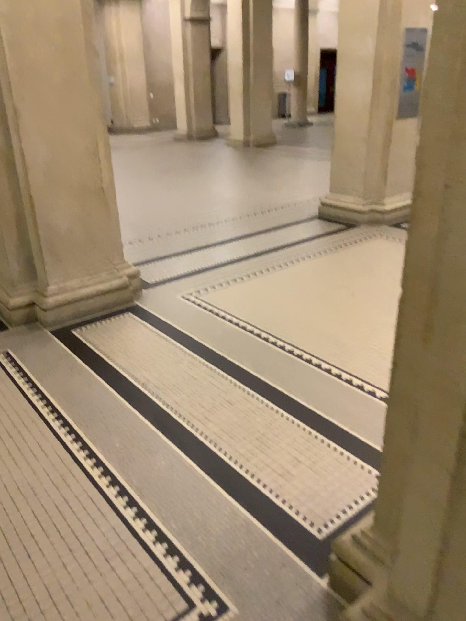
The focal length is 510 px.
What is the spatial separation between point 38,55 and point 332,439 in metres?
2.95

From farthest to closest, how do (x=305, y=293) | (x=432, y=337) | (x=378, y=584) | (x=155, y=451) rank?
(x=305, y=293), (x=155, y=451), (x=378, y=584), (x=432, y=337)

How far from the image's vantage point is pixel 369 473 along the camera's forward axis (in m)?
2.32

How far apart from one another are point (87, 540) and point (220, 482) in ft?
1.97

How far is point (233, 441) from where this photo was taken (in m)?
2.54

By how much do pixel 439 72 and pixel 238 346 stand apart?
2523mm

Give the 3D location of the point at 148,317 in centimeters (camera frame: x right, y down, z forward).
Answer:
(-64, 11, 388)

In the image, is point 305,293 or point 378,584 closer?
point 378,584

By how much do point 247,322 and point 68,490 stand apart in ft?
6.06

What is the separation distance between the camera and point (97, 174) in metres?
3.81

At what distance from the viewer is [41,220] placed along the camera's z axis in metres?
3.63

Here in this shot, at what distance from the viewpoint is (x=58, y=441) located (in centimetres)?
257

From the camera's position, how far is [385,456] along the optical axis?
1582 mm

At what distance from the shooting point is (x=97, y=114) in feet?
12.3

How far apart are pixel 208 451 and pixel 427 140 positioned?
1788 mm

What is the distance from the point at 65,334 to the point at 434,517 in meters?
3.00

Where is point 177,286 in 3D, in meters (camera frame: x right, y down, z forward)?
(-0.48, -0.15, 4.45)

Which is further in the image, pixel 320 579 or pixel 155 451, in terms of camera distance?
pixel 155 451

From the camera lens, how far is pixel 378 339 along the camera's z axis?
11.4ft

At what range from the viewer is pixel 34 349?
138 inches

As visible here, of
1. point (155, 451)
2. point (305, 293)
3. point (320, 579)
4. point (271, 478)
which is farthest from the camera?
point (305, 293)

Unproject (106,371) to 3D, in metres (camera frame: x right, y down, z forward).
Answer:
(-0.78, 0.42, 3.17)
